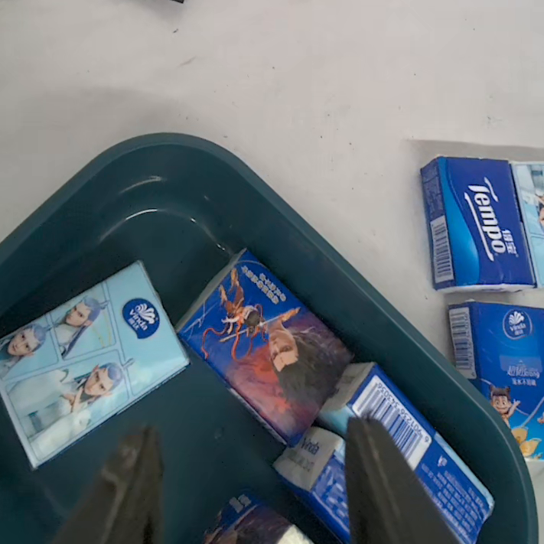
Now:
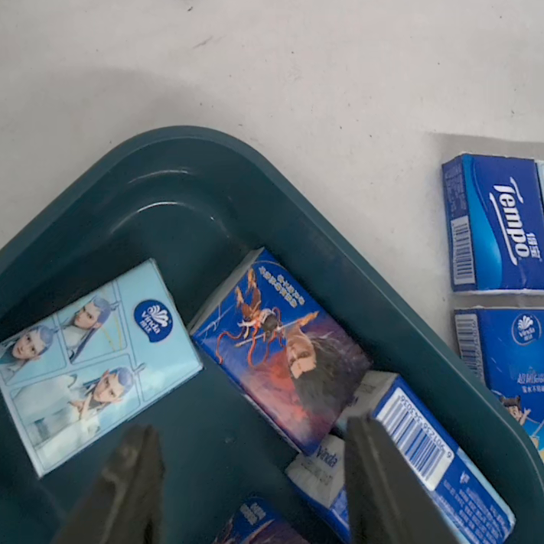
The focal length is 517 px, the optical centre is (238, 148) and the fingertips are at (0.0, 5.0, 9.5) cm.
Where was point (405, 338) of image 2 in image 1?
[385, 332]
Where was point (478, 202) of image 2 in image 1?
[454, 202]
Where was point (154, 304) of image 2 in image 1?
[141, 302]
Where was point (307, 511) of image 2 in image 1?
[290, 497]
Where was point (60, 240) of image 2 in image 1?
[52, 246]
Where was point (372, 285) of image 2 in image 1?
[351, 282]
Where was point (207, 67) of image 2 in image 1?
[193, 84]
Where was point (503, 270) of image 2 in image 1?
[480, 266]
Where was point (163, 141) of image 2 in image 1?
[144, 148]
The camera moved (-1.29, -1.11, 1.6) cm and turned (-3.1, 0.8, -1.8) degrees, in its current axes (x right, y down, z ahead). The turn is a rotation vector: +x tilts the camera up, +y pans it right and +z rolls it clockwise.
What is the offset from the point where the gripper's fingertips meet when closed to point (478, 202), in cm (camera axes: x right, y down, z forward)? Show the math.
In image 1: (454, 202)
Lens distortion: small
Corrected for the turn = (454, 202) rotated by (3.1, -0.8, 1.8) degrees = (443, 180)
Disparity in x = 443 - 478 = -35 px
Pixels from centre = 443 - 238 = 205 px
Depth = (focal length * move right - pixels from centre * move ahead) / disparity = (517 * (-1.29) - 205 * 1.6) / (-35) = (-666.93 - 328) / (-35) = -994.93 / (-35) = 28.4 cm
Right of the camera ~ 13.1 cm
Down from the camera ~ 2.7 cm
From the fingertips = (right, down, depth) - fingertips = (13.1, 2.7, 28.4) - (0.0, 5.0, 9.5) = (13.1, -2.3, 18.9) cm
Between the fingers? no
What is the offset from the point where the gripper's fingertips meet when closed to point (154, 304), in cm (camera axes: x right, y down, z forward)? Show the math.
In image 1: (141, 302)
Lens distortion: small
Corrected for the turn = (141, 302) rotated by (3.1, -0.8, 1.8) degrees = (131, 269)
Disparity in y = 269 - 304 = -35 px
Pixels from centre = 269 - 148 = 121 px
Depth = (focal length * move down - pixels from centre * move ahead) / disparity = (517 * (-1.11) - 121 * 1.6) / (-35) = (-573.87 - 193.6) / (-35) = -767.47 / (-35) = 21.9 cm
Right of the camera ~ -3.6 cm
Down from the camera ~ 6.2 cm
From the fingertips = (right, down, depth) - fingertips = (-3.6, 6.2, 21.9) - (0.0, 5.0, 9.5) = (-3.6, 1.2, 12.4) cm
Between the fingers? no
